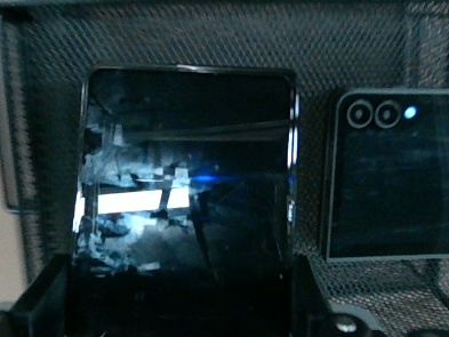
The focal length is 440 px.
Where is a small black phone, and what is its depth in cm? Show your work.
Position in the image: (403, 175)
Edge pixels: (401, 89), (401, 258)
Size in the image = 258 - 89 = 169 px
True size ≈ 8.3 cm
Distance from the camera = focal length · true size / size in the image = 440 · 8.3 / 169 = 21.6 cm
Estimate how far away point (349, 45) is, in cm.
20.5
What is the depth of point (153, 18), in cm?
18.3
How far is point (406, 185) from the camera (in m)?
0.208
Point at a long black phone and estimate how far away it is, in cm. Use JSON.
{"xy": [183, 178], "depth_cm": 16.2}
